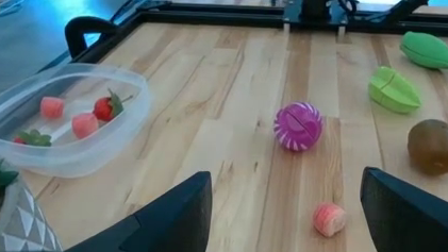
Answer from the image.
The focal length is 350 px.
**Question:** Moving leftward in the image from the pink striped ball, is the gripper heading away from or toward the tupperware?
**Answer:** Toward.

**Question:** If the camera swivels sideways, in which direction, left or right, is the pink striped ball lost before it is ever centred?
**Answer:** Left.

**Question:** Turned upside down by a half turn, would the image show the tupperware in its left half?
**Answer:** No.

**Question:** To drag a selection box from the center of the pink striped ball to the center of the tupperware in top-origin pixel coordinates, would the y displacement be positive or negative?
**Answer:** Negative.

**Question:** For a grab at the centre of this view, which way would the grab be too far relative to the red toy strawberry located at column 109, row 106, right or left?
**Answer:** Right.

